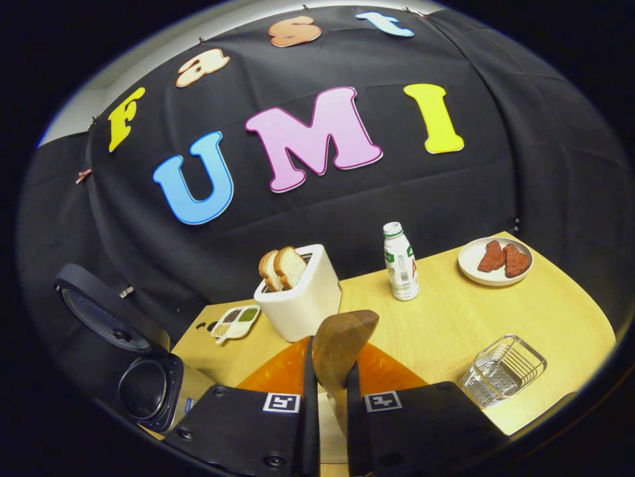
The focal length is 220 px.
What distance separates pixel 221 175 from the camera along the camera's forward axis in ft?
1.993

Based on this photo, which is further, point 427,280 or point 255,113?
point 255,113

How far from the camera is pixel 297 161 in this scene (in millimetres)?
607

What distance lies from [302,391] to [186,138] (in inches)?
31.97

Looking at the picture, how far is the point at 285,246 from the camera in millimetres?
697

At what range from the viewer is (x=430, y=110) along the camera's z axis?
0.532 meters

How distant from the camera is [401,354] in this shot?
1.019 feet

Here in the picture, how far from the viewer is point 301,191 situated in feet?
2.093

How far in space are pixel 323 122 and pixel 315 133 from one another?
0.050 metres

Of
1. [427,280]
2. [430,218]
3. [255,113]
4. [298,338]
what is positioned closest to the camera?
[298,338]

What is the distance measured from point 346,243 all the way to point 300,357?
1.970ft

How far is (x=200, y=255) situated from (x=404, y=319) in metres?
0.701

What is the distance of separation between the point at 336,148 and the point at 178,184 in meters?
0.549

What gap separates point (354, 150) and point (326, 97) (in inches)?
8.93

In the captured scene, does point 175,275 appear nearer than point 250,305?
No

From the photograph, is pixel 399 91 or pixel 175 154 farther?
pixel 175 154

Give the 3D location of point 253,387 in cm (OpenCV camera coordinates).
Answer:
(-3.1, 7.8, 7.3)

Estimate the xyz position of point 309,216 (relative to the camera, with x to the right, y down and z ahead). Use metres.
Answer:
(-0.024, -0.079, 0.664)

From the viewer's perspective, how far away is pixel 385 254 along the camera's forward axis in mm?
430

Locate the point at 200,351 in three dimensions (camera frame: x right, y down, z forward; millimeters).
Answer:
(-351, 369, 473)

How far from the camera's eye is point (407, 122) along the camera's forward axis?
55.5 centimetres

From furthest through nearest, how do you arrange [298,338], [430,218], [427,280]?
1. [430,218]
2. [427,280]
3. [298,338]

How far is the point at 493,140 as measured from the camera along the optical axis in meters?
0.538
